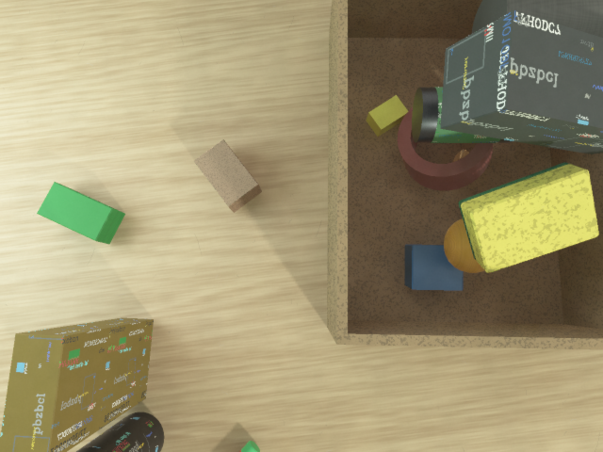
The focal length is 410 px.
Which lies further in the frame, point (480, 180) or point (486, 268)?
point (480, 180)

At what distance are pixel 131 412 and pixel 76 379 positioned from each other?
0.183 metres

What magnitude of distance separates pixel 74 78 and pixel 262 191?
30.6 centimetres

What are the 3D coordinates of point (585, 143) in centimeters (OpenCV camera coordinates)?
(26.2, -7.6, 38.0)

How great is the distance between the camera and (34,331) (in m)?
0.342

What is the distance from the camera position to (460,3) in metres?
0.499

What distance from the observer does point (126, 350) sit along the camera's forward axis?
442 millimetres

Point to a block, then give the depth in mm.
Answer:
(81, 213), 501 mm

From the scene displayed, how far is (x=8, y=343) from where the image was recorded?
1.688 feet

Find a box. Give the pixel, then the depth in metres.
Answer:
(228, 176), 0.504 metres

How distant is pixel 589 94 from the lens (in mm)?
320

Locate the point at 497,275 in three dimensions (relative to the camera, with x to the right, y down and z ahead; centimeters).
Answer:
(24.6, 6.2, 51.8)

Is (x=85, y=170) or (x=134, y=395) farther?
(x=85, y=170)

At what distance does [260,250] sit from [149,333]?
0.169 meters

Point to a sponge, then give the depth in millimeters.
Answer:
(529, 217), 371 millimeters

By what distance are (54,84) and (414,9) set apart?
1.604ft

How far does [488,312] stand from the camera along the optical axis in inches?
20.11

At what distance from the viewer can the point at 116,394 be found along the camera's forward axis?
421 mm

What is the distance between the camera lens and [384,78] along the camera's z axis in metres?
0.560
